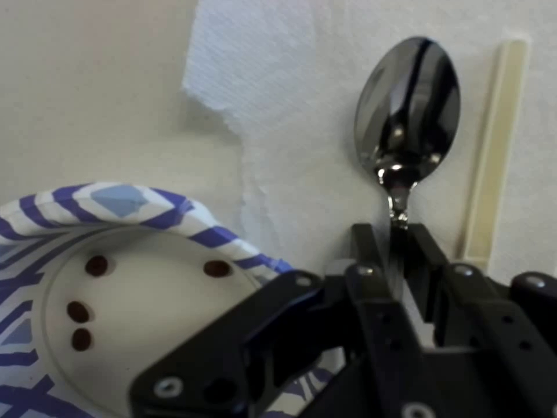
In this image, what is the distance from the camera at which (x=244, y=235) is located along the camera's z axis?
0.567 feet

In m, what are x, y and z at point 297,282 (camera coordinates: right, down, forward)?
(0.006, 0.021, 0.120)

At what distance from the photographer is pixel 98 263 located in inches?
7.15

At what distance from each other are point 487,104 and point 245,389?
122mm

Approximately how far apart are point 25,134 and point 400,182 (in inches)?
5.51

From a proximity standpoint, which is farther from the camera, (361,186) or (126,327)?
(126,327)

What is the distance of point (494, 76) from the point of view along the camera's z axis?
0.463 ft

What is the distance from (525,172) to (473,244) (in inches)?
1.31

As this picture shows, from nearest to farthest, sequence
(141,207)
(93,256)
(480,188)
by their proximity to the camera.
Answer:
1. (141,207)
2. (480,188)
3. (93,256)

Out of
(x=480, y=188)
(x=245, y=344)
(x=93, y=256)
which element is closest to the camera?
(x=245, y=344)

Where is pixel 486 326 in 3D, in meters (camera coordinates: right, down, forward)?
(0.047, 0.026, 0.092)

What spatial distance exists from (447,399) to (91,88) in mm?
149

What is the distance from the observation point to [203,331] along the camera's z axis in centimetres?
10.1

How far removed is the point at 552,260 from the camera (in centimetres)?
16.3

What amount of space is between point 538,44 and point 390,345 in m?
0.116

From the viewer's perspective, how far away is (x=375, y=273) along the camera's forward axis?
0.409ft

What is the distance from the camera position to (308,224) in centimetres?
16.8

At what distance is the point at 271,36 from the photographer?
14.3 centimetres

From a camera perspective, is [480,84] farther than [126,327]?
No

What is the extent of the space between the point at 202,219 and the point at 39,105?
0.080 metres

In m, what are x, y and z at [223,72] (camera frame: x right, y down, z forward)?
(-0.019, -0.046, 0.147)

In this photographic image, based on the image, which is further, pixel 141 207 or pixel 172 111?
pixel 172 111

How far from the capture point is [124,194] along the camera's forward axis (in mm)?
134
